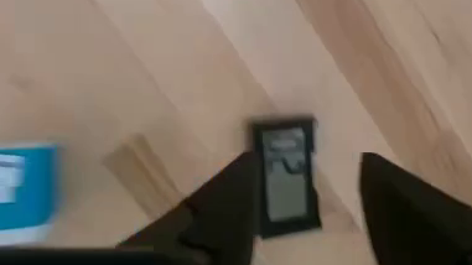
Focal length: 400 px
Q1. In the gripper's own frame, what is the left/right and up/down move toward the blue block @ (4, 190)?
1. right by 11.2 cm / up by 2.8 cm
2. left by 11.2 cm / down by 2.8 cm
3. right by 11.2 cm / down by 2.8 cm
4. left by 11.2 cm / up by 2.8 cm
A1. 2

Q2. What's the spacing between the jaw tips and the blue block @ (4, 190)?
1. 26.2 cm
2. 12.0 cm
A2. 2

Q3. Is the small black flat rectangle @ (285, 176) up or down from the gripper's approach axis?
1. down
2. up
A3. 1

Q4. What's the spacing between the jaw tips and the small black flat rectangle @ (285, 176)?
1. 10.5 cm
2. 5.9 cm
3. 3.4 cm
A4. 1

